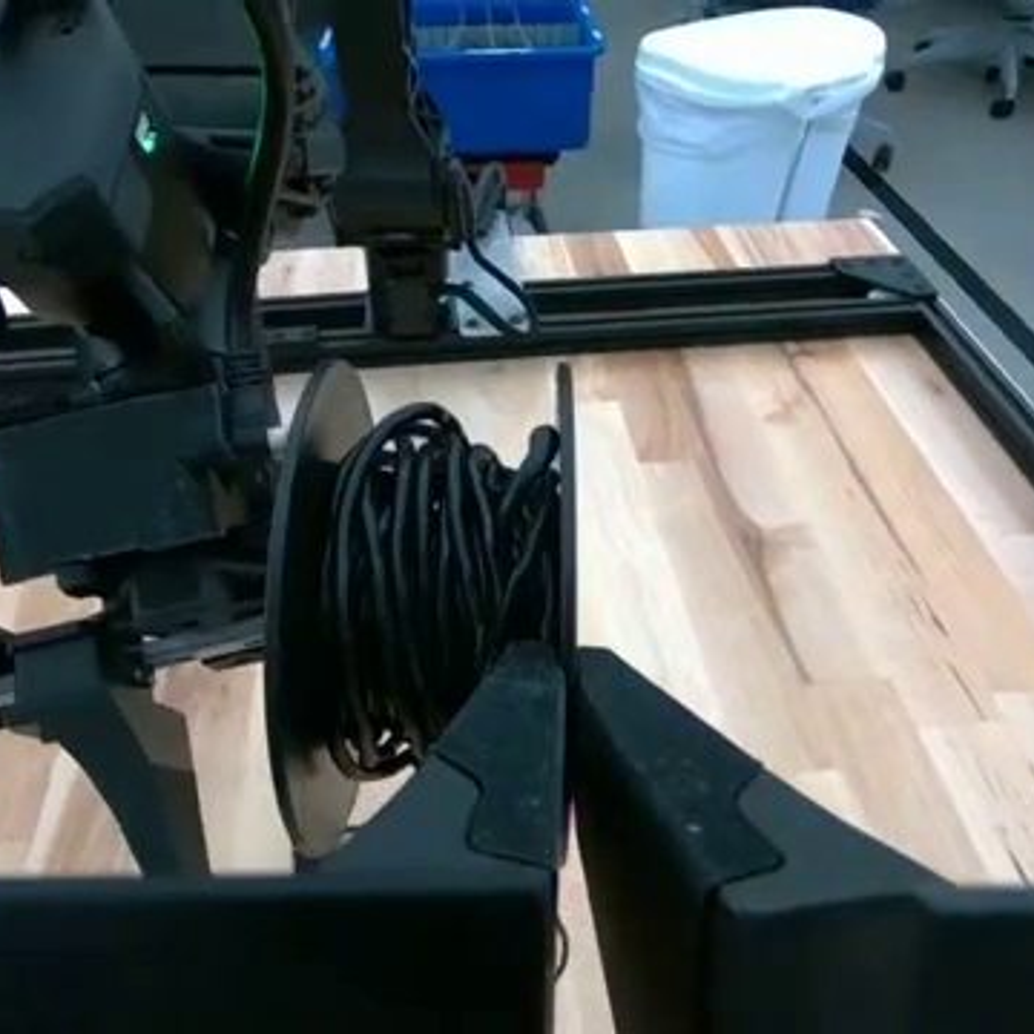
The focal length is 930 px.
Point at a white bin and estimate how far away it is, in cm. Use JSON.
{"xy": [751, 81], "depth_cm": 155.3}
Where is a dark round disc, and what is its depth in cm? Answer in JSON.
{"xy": [331, 426], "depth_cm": 13.1}
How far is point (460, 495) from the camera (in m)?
0.125
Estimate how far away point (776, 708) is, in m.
0.436
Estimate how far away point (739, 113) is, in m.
1.574
